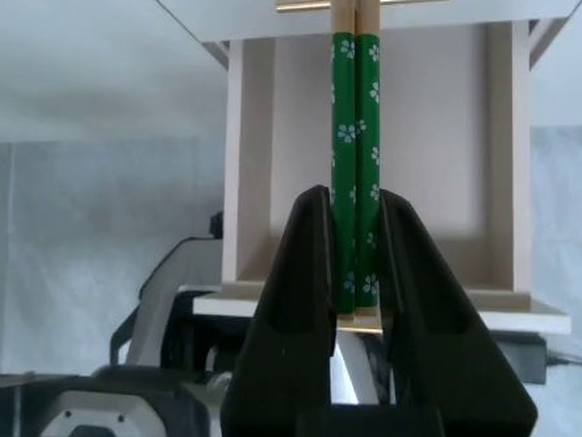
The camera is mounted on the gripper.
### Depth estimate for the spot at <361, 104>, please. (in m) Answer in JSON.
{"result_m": 0.125}

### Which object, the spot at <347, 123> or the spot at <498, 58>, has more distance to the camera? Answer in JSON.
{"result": "spot at <498, 58>"}

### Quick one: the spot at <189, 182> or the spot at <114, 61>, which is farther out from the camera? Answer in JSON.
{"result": "spot at <189, 182>"}

